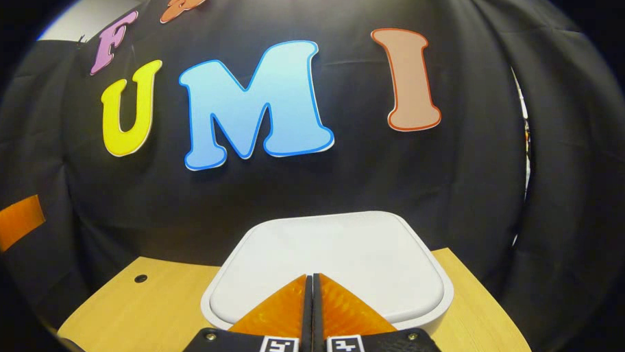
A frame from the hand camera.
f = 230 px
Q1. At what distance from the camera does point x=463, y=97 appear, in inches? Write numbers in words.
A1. Seventeen inches

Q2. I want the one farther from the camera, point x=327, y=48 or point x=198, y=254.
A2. Point x=198, y=254

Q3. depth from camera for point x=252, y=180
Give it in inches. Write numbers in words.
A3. Nineteen inches

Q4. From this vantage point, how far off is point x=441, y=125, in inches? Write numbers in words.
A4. Eighteen inches

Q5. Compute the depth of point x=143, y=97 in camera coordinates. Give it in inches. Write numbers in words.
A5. Seventeen inches

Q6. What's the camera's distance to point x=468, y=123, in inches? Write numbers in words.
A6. Seventeen inches

